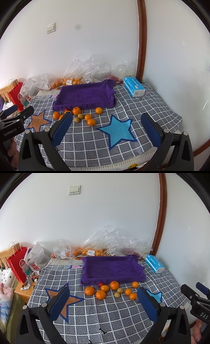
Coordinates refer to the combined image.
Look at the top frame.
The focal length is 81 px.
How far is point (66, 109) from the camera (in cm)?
38.1
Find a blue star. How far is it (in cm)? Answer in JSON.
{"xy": [118, 130], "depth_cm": 30.7}
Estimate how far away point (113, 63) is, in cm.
69.8
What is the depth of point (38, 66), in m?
0.56
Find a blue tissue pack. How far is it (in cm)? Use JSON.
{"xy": [133, 88], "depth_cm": 46.5}
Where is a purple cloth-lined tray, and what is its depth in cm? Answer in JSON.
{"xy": [85, 94], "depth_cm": 51.1}
